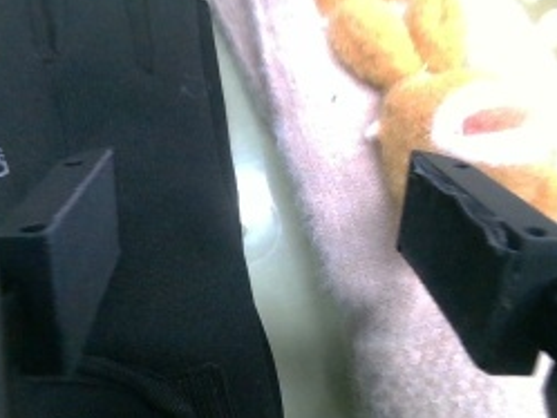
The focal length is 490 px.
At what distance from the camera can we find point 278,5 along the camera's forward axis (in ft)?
0.461

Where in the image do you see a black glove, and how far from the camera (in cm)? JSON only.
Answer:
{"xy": [92, 97], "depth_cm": 13.1}

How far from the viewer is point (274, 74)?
0.139m

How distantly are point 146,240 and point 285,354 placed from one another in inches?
2.30

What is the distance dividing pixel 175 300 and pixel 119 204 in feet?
0.096

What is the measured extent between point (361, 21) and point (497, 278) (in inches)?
3.19

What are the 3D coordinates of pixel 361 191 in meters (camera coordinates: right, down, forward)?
(0.020, -0.005, 0.124)

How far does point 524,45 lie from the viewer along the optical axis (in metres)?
0.140

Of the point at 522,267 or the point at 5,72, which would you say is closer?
the point at 522,267

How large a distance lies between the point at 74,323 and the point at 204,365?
0.047 metres

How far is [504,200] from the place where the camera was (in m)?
0.083

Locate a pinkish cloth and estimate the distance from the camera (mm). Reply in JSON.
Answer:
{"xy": [381, 298], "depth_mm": 122}

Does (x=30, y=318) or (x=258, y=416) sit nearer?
(x=30, y=318)

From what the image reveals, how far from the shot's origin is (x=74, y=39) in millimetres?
134

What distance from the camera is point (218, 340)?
0.391 feet

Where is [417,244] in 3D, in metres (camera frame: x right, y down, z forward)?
(0.027, 0.007, 0.098)

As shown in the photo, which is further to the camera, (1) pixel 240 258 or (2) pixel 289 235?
(2) pixel 289 235

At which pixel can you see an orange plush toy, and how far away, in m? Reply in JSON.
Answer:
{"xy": [428, 72], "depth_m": 0.121}

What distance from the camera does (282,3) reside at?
0.460 feet

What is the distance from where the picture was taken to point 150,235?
0.404 ft
